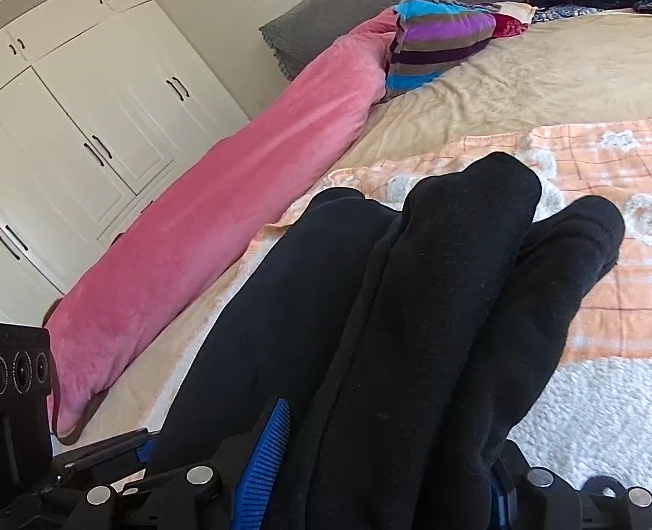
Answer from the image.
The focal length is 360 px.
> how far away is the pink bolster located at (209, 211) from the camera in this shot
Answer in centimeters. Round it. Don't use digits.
Sixty-six centimetres.
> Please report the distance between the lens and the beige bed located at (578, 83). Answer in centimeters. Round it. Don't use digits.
Forty-six centimetres.
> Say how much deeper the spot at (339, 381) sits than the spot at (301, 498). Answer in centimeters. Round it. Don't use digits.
Two centimetres.
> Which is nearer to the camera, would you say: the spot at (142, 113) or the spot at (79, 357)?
The spot at (79, 357).
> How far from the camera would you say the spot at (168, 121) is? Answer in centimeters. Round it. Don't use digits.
Two hundred twenty-three centimetres.
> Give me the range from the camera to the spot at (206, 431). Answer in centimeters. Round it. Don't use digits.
Twelve centimetres.
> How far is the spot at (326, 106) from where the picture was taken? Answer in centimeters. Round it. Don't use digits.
Seventy-six centimetres.
